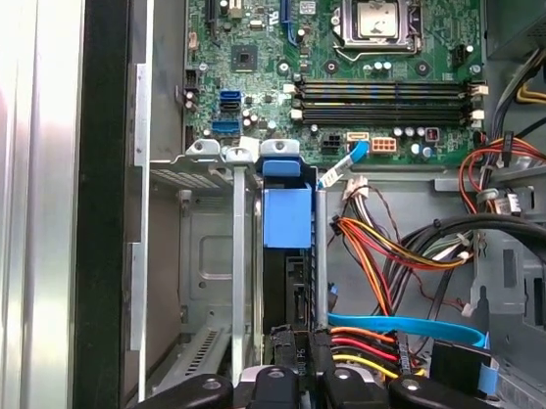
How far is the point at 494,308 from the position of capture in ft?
0.884

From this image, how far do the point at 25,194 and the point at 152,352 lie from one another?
20.5 cm

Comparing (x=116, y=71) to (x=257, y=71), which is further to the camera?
(x=257, y=71)

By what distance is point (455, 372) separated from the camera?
0.124 m

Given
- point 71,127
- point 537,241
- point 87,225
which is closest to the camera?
point 87,225

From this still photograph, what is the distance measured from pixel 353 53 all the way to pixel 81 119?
236mm

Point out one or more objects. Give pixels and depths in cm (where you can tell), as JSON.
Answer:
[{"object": "blue flat cable", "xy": [403, 326]}, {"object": "blue plastic rail", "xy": [287, 215], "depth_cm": 17.3}, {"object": "disk", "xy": [295, 287], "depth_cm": 17.5}]

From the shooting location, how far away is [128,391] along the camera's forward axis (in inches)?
6.27

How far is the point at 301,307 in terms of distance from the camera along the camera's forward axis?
176mm

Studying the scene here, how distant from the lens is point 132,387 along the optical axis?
0.161 meters

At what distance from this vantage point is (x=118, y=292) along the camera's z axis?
0.511 feet

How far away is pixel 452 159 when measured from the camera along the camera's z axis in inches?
12.45

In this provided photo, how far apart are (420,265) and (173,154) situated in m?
0.194

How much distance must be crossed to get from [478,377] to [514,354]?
20.4cm

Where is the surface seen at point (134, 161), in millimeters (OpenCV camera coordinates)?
(-58, -18, 164)

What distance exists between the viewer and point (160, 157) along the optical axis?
26.9 centimetres

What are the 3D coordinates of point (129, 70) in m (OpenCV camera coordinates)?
(-0.060, -0.056, 0.162)

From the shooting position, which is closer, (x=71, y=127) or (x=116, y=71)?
(x=116, y=71)
